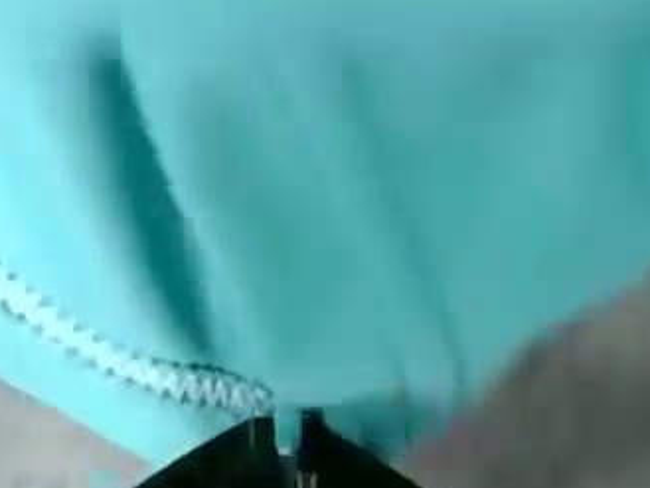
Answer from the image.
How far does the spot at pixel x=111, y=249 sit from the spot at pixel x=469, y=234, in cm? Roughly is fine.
about 5 cm
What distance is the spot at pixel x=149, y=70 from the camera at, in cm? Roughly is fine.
about 11 cm
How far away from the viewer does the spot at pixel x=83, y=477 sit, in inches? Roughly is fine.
about 6 in
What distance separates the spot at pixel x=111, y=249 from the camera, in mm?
about 122 mm
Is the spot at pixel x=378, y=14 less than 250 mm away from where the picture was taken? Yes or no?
yes
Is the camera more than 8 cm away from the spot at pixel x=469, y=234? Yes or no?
yes
